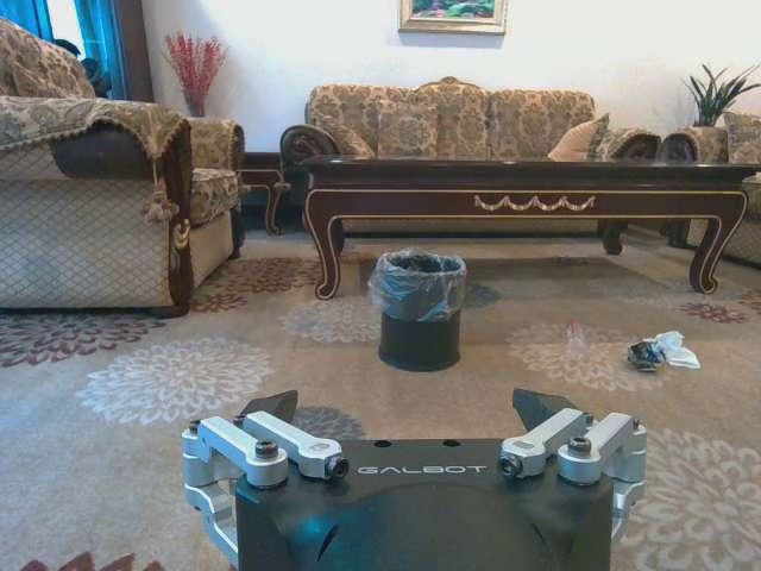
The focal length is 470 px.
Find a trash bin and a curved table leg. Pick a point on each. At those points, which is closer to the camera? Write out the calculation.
Trash bin: pixel (416, 284), depth ≈ 116.1 cm
Curved table leg: pixel (719, 231), depth ≈ 183.2 cm
Comparison: 116.1 < 183.2
Answer: trash bin
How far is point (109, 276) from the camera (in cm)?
148.5
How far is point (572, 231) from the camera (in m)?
3.008
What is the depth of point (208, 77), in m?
3.330
